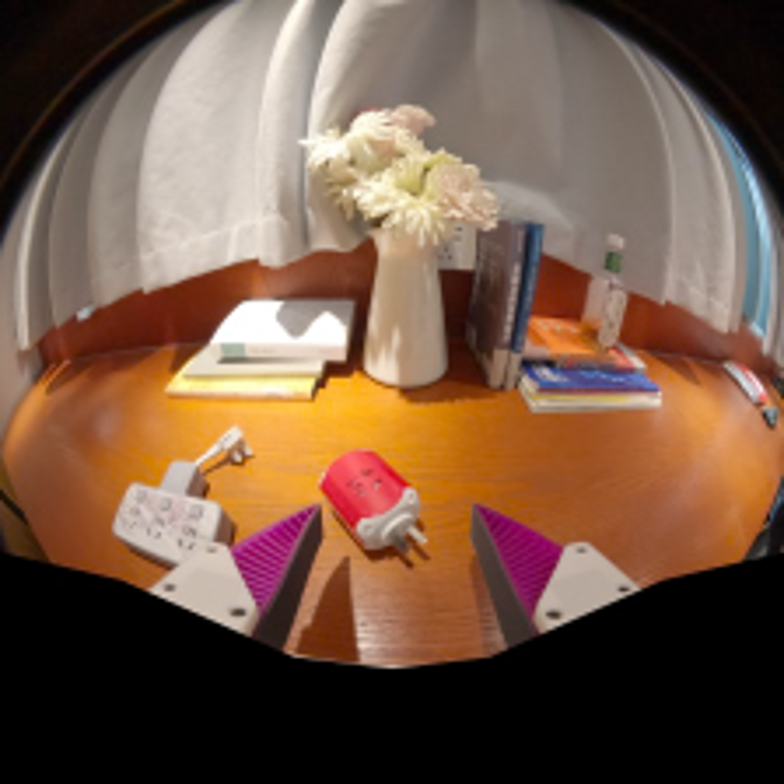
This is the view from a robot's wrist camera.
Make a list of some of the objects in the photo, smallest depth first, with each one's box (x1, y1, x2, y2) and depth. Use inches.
- white power strip: [536, 542, 640, 634]; 2.8 in
- white power strip: [112, 483, 231, 567]; 7.9 in
- blue book: [504, 220, 546, 388]; 11.9 in
- dark upright book: [466, 220, 525, 388]; 14.3 in
- clear glass bottle: [581, 234, 626, 346]; 15.5 in
- white vase: [364, 231, 448, 388]; 16.1 in
- blue book: [522, 360, 662, 396]; 16.4 in
- yellow book: [164, 371, 318, 399]; 16.5 in
- white book: [182, 346, 326, 378]; 17.5 in
- white book: [210, 298, 354, 360]; 17.8 in
- white wall outlet: [438, 224, 476, 270]; 17.8 in
- orange book: [528, 315, 644, 371]; 18.0 in

